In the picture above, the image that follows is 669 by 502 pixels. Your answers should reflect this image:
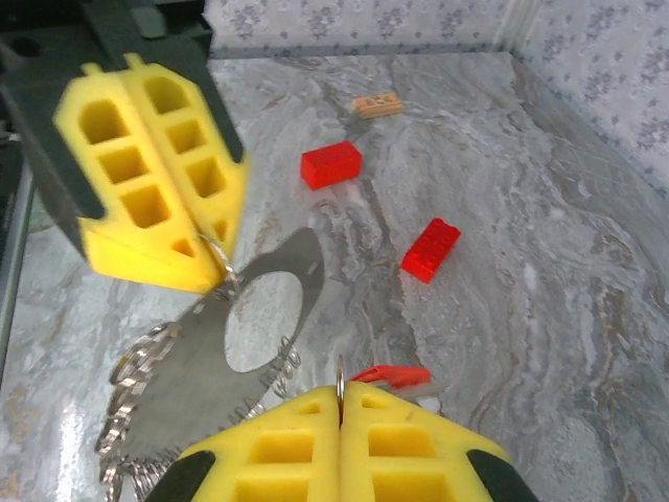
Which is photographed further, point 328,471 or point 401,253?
point 401,253

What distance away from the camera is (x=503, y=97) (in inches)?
24.21

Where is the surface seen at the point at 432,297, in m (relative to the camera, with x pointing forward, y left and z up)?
(0.372, -0.088, -0.042)

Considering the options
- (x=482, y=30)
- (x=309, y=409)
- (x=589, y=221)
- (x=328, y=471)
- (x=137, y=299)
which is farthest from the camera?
(x=482, y=30)

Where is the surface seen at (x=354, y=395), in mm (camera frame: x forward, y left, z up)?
(84, -4, -30)

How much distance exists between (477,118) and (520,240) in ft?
0.727

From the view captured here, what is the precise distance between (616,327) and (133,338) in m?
0.423

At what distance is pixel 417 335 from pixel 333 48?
1.709 feet

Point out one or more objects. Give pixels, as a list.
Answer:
- red key [392, 374]
- keyring [189, 392]

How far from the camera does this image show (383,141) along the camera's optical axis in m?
0.507

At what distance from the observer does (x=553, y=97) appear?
0.638 metres

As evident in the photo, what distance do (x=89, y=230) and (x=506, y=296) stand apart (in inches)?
14.32

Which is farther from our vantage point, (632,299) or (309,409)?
(632,299)

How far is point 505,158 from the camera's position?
1.707 feet

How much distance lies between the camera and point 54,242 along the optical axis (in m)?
0.357

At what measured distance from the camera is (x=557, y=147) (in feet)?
1.808

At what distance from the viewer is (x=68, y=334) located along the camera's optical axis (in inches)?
12.15

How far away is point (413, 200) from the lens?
0.449m
